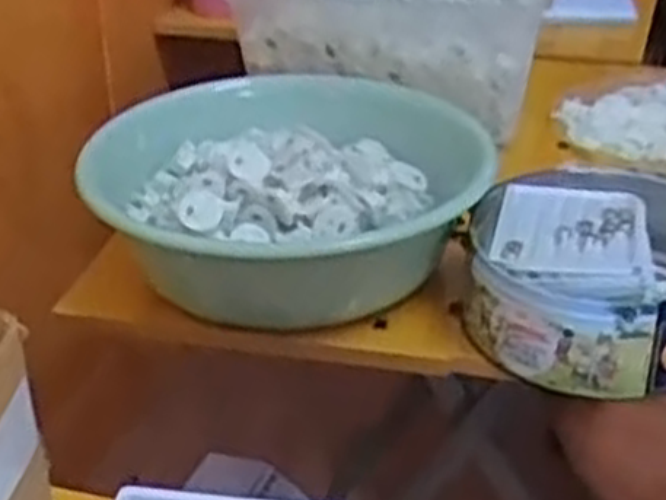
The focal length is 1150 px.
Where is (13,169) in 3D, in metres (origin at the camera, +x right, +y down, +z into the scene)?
(-0.319, -0.080, 1.150)

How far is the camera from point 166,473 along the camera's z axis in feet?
4.760

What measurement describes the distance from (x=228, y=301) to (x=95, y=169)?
13.0 cm

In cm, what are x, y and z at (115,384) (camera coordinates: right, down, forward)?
(-25.9, 16.0, 136.2)

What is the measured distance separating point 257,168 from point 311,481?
2.313 feet

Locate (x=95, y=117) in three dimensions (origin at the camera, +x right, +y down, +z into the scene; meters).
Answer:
(-0.258, -0.144, 1.257)

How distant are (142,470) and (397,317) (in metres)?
0.740

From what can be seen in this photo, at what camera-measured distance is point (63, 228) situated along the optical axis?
121.2cm

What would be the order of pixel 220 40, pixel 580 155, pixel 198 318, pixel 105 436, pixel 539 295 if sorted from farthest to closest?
pixel 105 436, pixel 220 40, pixel 580 155, pixel 198 318, pixel 539 295

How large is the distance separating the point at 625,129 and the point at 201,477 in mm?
677

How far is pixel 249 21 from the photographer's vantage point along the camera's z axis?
1.024m

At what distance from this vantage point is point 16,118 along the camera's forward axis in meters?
1.132

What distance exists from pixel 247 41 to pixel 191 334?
330mm

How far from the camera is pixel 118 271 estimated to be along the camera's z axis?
0.798 m

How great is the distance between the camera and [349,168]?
2.810ft

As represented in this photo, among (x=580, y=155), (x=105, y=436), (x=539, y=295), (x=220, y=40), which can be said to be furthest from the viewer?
(x=105, y=436)

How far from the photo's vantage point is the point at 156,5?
51.50 inches

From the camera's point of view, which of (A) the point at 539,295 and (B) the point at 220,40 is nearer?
(A) the point at 539,295

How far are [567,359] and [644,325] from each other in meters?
0.053

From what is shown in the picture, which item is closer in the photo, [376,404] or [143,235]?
[143,235]

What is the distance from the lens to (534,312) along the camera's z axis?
0.734 metres

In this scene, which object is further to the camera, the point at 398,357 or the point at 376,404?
the point at 376,404

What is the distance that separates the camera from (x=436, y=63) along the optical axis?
39.48 inches
